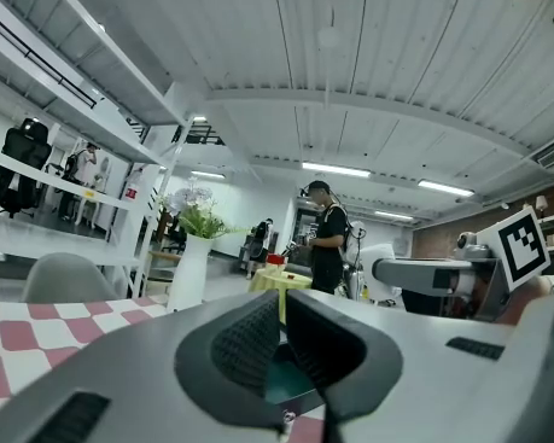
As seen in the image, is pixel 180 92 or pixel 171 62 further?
pixel 180 92

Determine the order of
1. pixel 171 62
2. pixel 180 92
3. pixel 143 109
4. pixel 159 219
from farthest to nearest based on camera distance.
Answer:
pixel 159 219, pixel 180 92, pixel 171 62, pixel 143 109

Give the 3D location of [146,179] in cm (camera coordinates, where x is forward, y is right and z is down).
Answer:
(153.3, -127.5, -38.6)

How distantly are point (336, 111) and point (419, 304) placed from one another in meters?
2.62

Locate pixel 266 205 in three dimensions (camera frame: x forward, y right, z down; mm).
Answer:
(4684, -283, -403)

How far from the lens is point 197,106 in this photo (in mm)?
2156

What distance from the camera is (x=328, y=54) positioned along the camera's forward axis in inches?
47.13

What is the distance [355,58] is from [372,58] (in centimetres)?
17.1

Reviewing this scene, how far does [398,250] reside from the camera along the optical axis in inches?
191.00

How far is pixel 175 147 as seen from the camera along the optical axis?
140.2 centimetres

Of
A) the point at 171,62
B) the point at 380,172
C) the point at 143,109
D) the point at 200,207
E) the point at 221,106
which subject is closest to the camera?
the point at 200,207

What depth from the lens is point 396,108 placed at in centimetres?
165.0

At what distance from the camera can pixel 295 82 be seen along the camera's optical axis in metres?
1.82

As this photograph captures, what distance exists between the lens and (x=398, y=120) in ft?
6.40

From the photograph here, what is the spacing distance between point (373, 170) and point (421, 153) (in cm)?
112.3

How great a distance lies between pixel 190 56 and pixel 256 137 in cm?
185.7

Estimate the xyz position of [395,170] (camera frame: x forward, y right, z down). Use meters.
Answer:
(3.259, 2.440, -1.002)

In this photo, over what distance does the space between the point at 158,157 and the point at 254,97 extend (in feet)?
4.78

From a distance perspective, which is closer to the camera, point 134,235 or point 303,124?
point 134,235

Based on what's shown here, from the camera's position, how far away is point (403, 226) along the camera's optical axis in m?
4.91

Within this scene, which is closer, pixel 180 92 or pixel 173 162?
pixel 173 162

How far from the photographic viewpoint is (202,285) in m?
0.49

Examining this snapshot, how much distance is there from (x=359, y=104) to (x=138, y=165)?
245.4 cm
